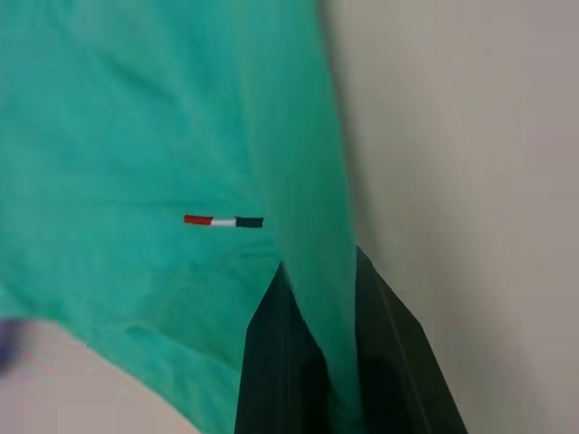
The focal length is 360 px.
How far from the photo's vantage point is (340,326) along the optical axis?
6.5 cm

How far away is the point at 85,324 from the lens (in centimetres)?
20.9

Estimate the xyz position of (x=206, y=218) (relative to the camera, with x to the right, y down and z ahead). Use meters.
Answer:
(-0.029, 0.000, 0.125)

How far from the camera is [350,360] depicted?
0.207ft

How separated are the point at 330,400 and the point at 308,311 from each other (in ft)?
0.05

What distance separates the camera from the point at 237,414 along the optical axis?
0.178 ft

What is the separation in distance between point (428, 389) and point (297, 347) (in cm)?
2.2

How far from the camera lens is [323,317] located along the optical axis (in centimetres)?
6.6

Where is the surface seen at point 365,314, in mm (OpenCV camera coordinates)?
(14, 17, 64)

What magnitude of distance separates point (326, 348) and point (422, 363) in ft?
0.05

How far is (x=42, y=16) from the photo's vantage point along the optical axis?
169mm

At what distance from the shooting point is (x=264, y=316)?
0.213ft

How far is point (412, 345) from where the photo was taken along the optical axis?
61 mm

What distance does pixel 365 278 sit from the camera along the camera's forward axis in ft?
0.23

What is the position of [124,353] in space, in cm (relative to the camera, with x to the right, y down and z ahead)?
(-8.7, 7.2, 18.8)

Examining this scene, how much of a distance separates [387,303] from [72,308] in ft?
0.70
